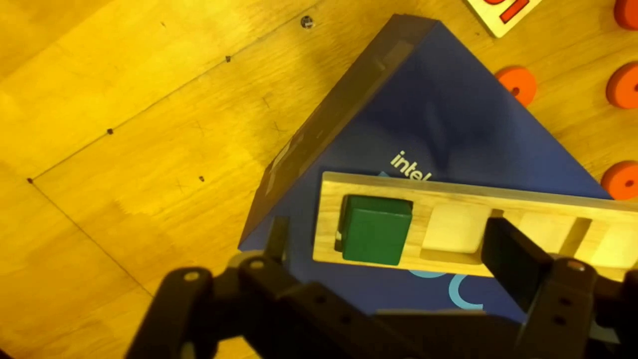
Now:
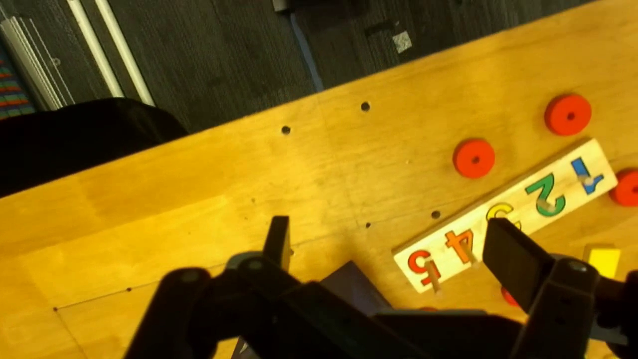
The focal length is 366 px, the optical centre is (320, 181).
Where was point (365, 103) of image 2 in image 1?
out of view
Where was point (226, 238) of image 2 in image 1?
[213, 19]
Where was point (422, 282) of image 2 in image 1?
[502, 17]
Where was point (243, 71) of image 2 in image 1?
out of view
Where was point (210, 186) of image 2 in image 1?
out of view
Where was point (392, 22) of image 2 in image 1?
out of view
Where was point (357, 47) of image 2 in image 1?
out of view
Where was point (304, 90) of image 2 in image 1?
out of view
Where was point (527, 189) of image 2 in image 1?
out of view
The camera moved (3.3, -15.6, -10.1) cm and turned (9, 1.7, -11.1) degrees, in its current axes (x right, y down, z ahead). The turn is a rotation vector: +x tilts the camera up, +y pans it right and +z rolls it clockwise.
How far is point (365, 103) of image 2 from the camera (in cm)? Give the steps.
Match in image 1: out of view, so can't triangulate
Estimated depth: about 34.3 cm
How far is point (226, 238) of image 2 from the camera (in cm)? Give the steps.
Match in image 1: (213, 19)
Lens distortion: small
Corrected for the turn = (213, 19) rotated by (-9, -1.7, 11.1) degrees = (234, 65)
Shift in y = 65 - 238 = -173 px
Pixels from centre = 65 - 181 = -116 px
Depth = (focal length * move down - pixels from centre * move ahead) / shift = (366 * (-15.6) - (-116) * (-10.1)) / (-173) = (-5709.6 - 1171.6) / (-173) = -6881.2 / (-173) = 39.8 cm
